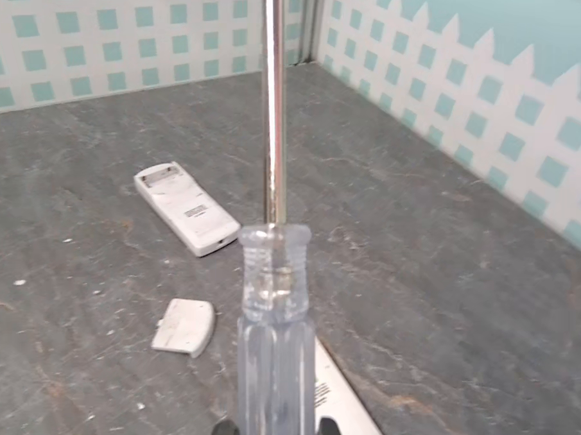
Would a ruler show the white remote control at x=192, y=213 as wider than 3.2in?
No.
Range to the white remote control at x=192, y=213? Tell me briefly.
From the lens, the white remote control at x=192, y=213 is about 46.4cm away.
